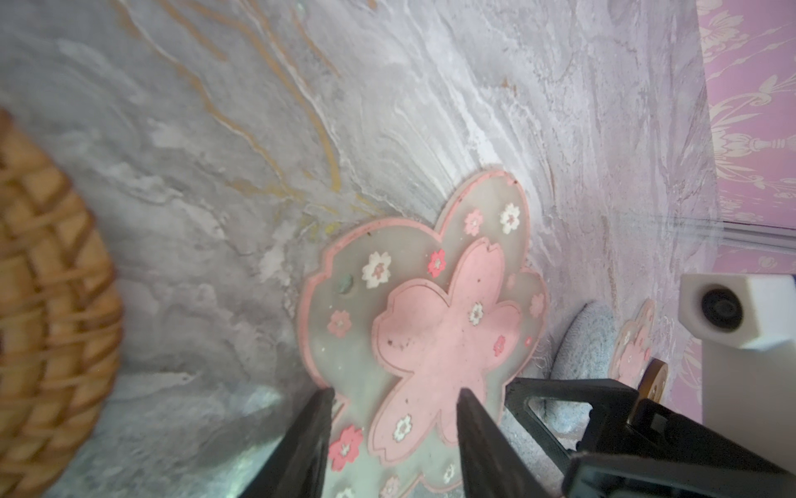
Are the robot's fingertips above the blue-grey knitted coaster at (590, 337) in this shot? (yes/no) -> No
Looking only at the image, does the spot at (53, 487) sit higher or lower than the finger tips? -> Lower
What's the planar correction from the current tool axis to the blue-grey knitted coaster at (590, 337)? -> Right by 157 mm and down by 73 mm
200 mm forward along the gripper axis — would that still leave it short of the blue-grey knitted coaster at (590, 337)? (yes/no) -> No
